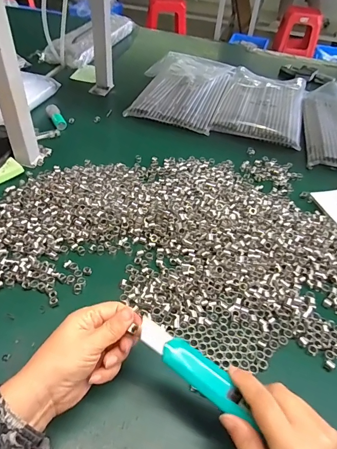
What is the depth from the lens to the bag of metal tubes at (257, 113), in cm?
81.7
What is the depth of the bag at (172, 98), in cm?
81.4
